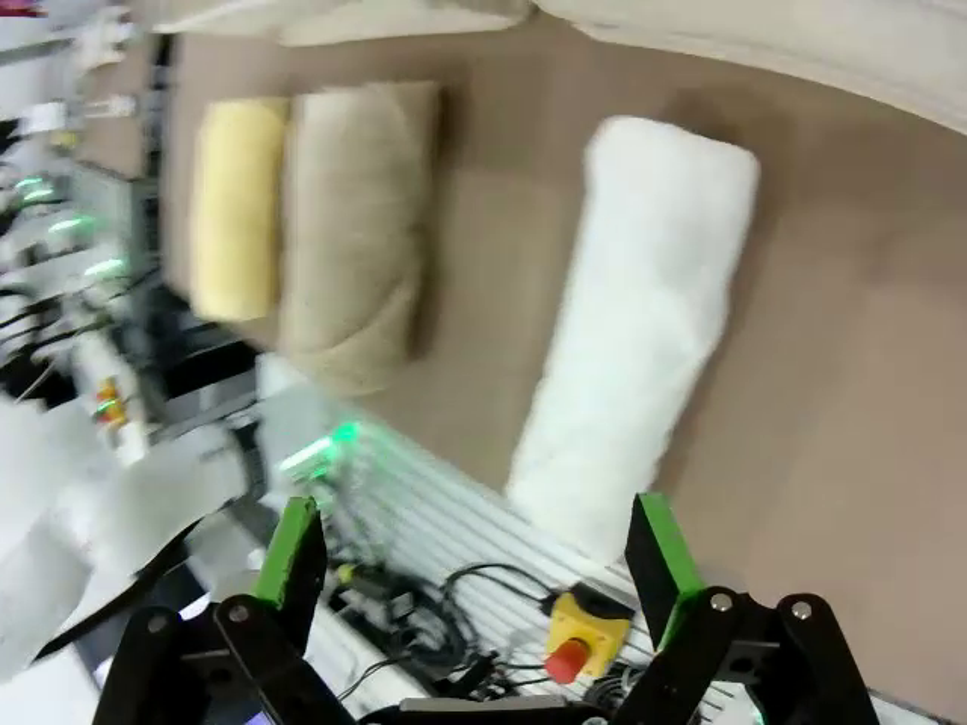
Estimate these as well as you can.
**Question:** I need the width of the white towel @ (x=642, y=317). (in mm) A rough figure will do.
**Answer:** 74 mm

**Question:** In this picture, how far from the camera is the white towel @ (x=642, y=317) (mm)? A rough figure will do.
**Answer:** 228 mm

